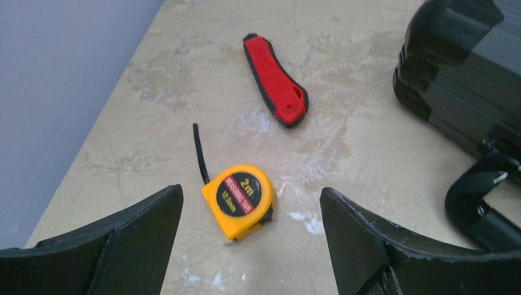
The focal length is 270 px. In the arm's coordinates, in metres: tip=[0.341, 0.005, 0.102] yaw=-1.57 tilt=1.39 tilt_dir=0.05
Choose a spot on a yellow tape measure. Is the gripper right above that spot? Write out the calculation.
Yellow tape measure: at (239, 193)
Spot straight below the gripper: (278, 231)
Offset right in the image ~ -0.029 m
Offset up in the image ~ 0.028 m
Image right, in the arm's axes = (cos(yaw), sin(yaw)) = (cos(-1.57), sin(-1.57)) = (0.001, -1.000)
Image up, in the arm's axes = (-sin(yaw), cos(yaw)) = (1.000, 0.001)
Move = offset right * image right + offset up * image up = -0.029 * (0.001, -1.000) + 0.028 * (1.000, 0.001) = (0.028, 0.029) m
Goal = tip + move = (0.341, 0.005) + (0.028, 0.029) = (0.369, 0.034) m
Distance to move = sqrt(0.028**2 + 0.029**2) = 0.040 m
Lined up (within 0.02 m)? 0.040 >= 0.02, so no
